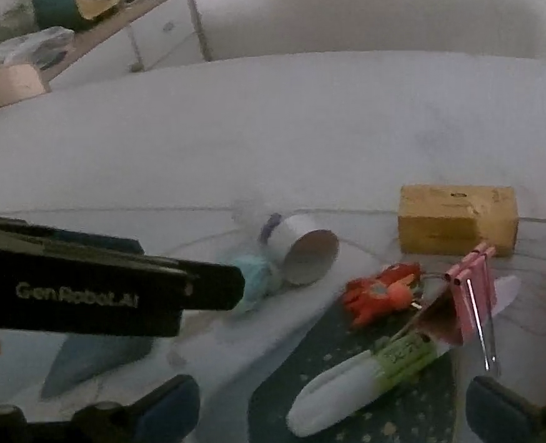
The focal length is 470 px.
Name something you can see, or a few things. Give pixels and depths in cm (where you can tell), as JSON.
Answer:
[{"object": "cabinet", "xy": [146, 29], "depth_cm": 91.8}, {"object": "white-and-green marker", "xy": [369, 387], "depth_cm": 18.9}, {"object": "binder clip", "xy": [470, 299]}]

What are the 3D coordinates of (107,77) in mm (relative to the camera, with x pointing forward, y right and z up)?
(821, -318, 277)

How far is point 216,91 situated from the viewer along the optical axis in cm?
49.5

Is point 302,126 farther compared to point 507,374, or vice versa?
point 302,126

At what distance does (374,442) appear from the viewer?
0.586 feet

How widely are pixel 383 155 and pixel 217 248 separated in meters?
0.14

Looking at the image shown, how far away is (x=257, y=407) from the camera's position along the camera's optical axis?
0.21 metres

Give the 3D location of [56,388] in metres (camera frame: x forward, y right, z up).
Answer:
(0.242, -0.131, -0.093)

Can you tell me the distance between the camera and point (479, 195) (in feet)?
0.81

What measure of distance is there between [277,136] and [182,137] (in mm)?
97

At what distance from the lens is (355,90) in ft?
1.44

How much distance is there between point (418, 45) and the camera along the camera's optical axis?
1.04 meters

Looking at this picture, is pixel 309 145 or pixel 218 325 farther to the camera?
pixel 309 145

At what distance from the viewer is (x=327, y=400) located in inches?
7.33

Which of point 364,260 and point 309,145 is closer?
point 364,260

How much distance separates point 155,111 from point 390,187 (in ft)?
0.94

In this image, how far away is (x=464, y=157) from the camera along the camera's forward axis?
0.33 meters

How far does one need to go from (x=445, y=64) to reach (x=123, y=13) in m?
0.75
